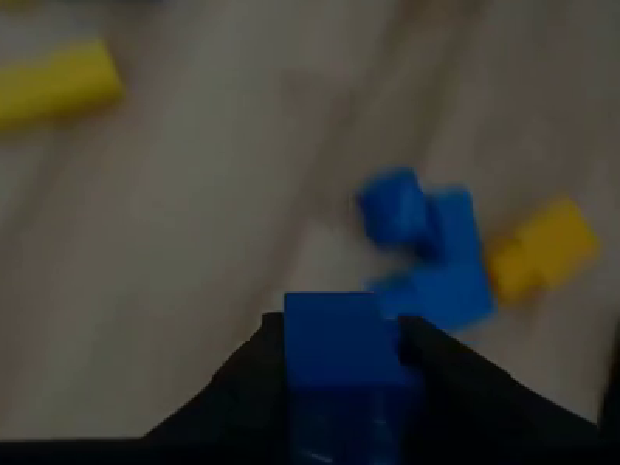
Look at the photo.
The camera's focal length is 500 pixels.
Looking through the camera, the point at (414,8) is about 11.8 inches away.
From the look of it, the point at (558,324) is 11.3 inches from the camera.
Looking through the camera, the point at (422,183) is about 11.2 inches away.
As the crow flies, the point at (414,8) to the point at (571,304) is 7.7 inches.
The distance from the camera to the point at (211,361) comes out to 9.9 inches.
